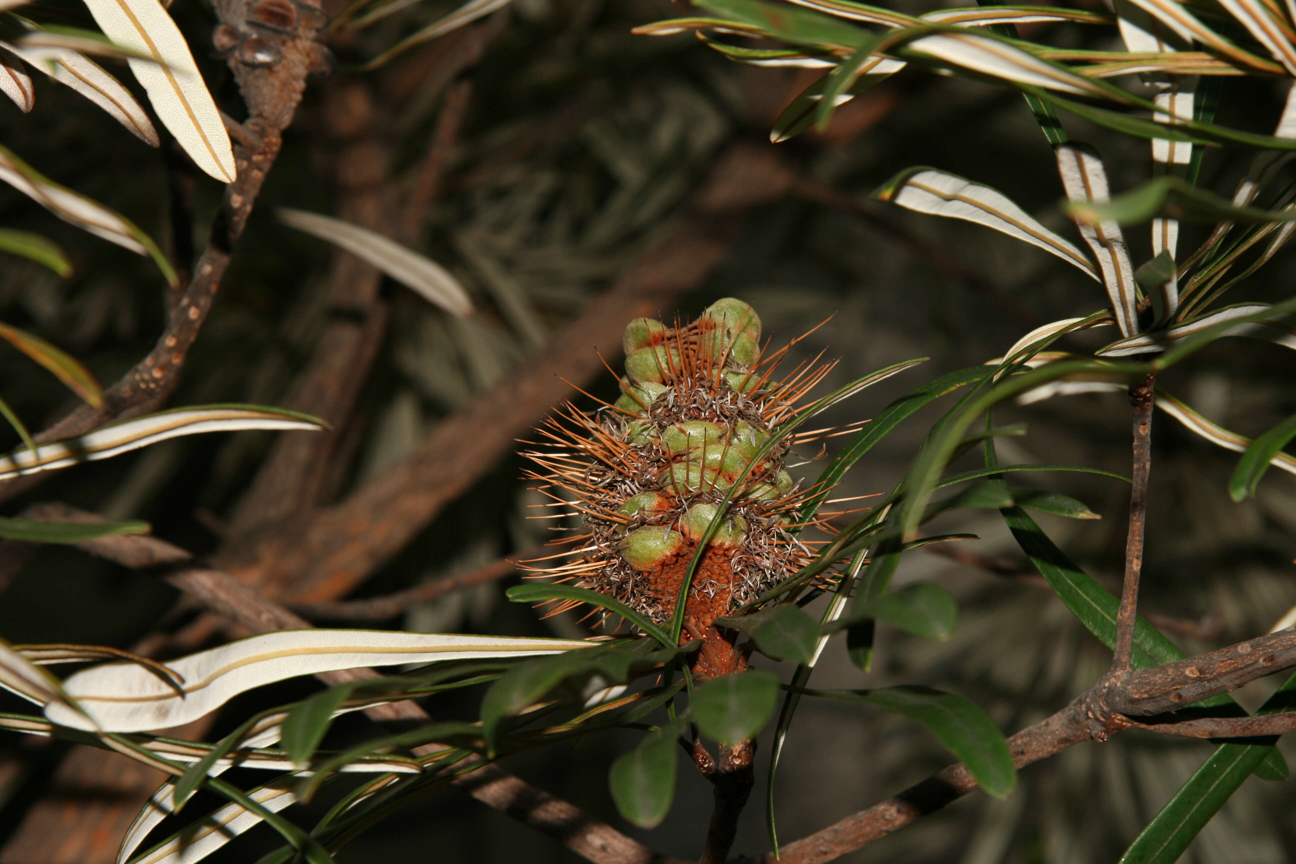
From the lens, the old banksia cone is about 23.0 cm away.
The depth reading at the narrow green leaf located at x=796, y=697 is 23.1 cm.
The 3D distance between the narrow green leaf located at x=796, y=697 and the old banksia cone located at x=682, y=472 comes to 5.7 cm.
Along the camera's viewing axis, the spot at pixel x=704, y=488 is 22.9 cm out.
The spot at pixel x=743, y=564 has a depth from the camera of 23.4 cm.
